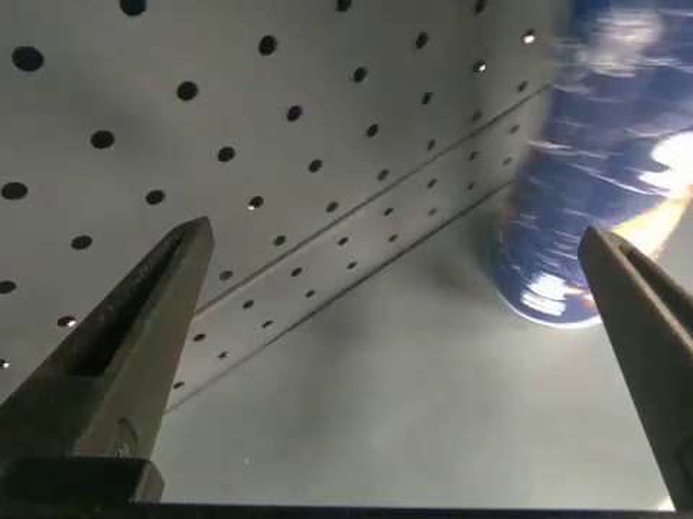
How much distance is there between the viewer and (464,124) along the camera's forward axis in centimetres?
19.9

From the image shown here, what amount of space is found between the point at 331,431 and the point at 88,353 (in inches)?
6.01

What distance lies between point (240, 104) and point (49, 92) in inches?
1.76

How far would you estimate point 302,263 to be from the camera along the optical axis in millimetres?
202

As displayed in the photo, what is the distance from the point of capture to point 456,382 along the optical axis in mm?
223

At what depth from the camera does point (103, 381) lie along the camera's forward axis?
0.258ft

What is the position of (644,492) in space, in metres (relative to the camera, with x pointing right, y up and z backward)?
(0.120, -0.094, -0.191)

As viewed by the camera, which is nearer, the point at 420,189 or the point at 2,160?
the point at 2,160

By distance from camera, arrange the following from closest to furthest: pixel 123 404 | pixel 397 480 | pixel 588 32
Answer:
pixel 123 404
pixel 588 32
pixel 397 480

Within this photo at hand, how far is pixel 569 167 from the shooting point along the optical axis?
0.163 meters

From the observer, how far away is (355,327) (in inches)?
9.57

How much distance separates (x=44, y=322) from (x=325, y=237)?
0.331 feet

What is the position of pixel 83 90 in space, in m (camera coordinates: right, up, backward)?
(-0.057, 0.037, -0.106)

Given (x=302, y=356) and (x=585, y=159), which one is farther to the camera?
(x=302, y=356)

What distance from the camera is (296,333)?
0.237 meters

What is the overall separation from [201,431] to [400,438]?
93 millimetres

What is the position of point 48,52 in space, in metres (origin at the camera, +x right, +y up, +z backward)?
(-0.059, 0.041, -0.097)

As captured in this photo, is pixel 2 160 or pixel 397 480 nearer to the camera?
pixel 2 160

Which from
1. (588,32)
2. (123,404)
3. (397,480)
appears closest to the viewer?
(123,404)

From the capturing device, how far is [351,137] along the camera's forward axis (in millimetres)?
166

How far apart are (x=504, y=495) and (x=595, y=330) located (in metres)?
0.088

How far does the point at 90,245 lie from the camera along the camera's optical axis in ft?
0.445

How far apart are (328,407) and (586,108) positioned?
16.2cm
